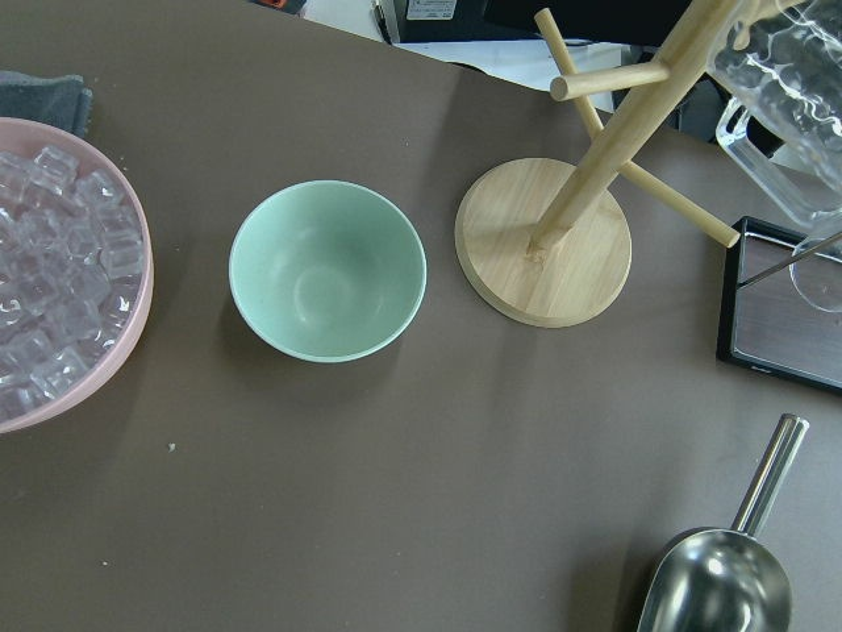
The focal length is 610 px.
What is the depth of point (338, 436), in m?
0.44
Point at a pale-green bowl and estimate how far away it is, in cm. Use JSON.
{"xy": [329, 263], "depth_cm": 46.7}
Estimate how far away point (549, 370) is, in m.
0.48
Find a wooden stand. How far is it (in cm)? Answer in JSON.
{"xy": [542, 229], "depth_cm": 47.4}
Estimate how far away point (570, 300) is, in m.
0.49
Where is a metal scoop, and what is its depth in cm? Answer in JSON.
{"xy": [720, 582], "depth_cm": 42.2}
